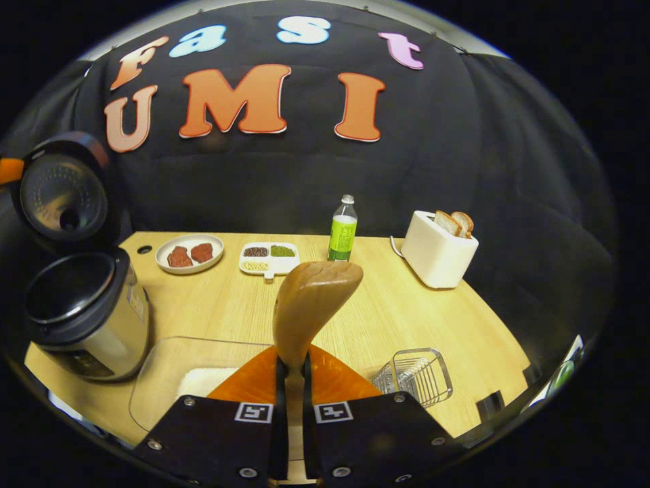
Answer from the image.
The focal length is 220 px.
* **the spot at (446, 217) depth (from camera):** 20.4 inches
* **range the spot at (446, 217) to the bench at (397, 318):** 12.9 inches
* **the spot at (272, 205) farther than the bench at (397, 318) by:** 12.0 inches
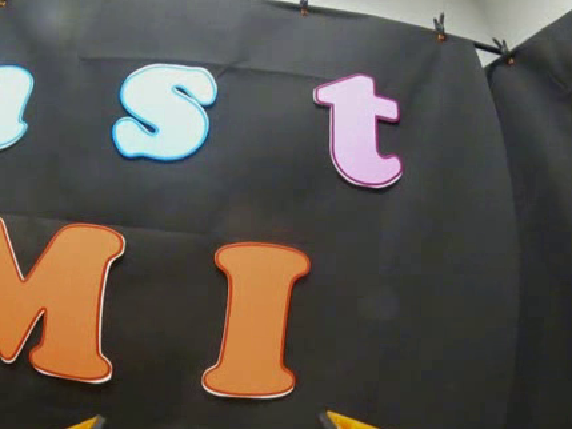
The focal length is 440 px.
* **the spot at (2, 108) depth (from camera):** 27.5 inches
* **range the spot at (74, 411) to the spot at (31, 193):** 17.9 inches
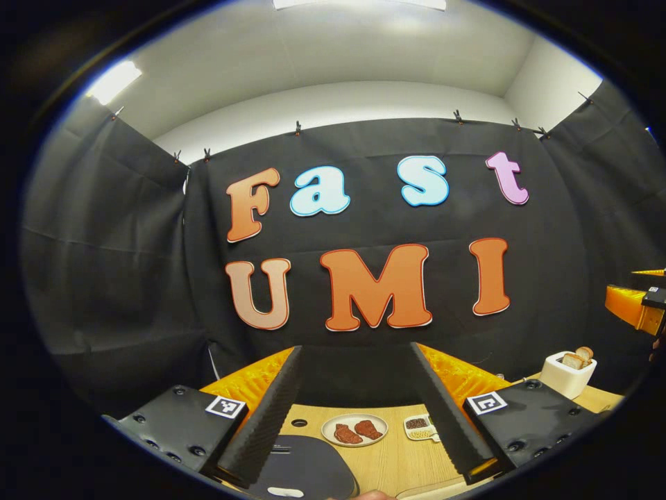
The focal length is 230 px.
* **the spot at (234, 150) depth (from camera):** 42.6 inches
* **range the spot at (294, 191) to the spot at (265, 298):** 19.8 inches
